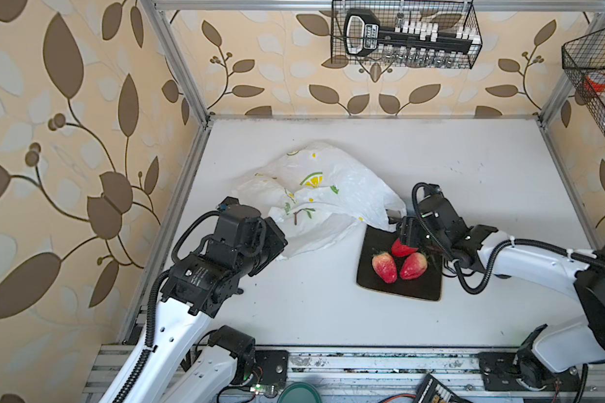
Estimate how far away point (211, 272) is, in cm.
50.4
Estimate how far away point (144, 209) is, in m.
0.94
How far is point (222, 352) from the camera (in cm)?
64.2
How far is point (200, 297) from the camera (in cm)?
48.1
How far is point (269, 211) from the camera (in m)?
0.73
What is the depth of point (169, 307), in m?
0.48
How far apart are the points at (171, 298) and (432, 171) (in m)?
0.79
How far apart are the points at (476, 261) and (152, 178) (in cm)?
84.9
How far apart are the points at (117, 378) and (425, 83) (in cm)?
102.3
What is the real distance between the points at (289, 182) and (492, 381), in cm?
64.8
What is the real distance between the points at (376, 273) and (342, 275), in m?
0.08
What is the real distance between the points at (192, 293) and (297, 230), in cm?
48.9
